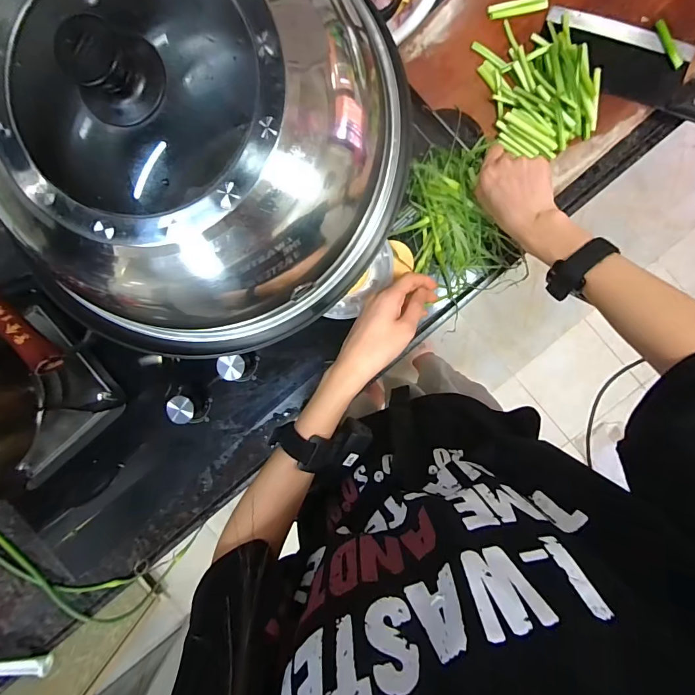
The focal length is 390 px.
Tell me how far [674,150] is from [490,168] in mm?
1212

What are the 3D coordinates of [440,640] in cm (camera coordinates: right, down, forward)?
(5.0, 15.4, 22.2)

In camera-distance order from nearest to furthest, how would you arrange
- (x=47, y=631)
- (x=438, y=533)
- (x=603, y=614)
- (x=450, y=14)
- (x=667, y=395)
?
(x=603, y=614) < (x=438, y=533) < (x=667, y=395) < (x=450, y=14) < (x=47, y=631)

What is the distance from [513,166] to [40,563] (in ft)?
2.800

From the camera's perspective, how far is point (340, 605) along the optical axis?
0.268m

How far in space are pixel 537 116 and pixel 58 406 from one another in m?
0.737

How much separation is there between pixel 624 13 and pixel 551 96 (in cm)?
15.2

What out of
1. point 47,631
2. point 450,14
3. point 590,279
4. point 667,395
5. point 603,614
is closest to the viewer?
point 603,614

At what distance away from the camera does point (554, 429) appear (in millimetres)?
1292

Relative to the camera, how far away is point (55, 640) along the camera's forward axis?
25.23 inches

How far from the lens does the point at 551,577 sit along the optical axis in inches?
9.51

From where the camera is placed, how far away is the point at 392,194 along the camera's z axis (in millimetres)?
367

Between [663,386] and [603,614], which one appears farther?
[663,386]

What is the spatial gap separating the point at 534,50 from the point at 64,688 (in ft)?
5.481

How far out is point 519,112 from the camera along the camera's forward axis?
0.452 meters

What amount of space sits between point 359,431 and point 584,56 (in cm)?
51.5

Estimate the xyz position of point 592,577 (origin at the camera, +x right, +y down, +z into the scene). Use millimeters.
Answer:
(144, 133, 241)

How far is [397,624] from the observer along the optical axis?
0.796 feet

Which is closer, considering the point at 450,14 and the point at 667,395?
the point at 667,395

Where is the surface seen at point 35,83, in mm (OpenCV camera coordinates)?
(-240, -204, 283)

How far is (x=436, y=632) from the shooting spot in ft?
0.744

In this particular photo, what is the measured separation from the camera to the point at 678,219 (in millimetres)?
1208

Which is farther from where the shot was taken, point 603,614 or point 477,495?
point 477,495
